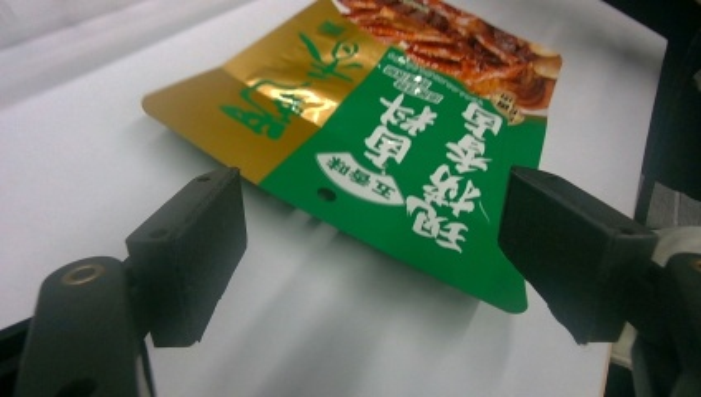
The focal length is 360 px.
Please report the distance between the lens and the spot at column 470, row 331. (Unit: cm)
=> Its depth is about 13.7 centimeters.
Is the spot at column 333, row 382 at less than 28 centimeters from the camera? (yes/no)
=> Yes
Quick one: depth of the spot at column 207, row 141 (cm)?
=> About 13.6 centimeters.
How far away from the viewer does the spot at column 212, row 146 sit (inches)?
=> 5.3 inches from the camera.
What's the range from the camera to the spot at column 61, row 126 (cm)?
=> That's 14.1 centimeters.
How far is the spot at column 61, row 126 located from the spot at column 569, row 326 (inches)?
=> The distance is about 7.2 inches.
